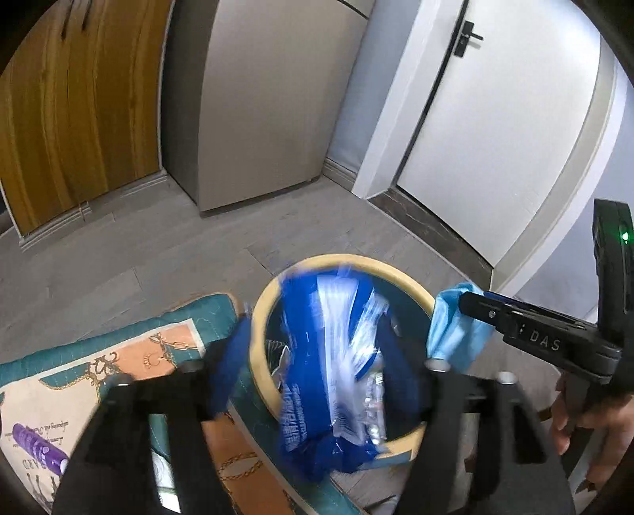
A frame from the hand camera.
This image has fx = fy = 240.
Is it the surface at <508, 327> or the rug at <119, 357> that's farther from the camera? the rug at <119, 357>
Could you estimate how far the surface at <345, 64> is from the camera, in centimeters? 65.3 cm
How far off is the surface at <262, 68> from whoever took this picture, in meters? 0.481 m
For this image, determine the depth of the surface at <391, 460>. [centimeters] 16.0 cm
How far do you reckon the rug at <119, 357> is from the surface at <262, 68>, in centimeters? 67.5 cm
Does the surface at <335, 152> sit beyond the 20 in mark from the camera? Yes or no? yes
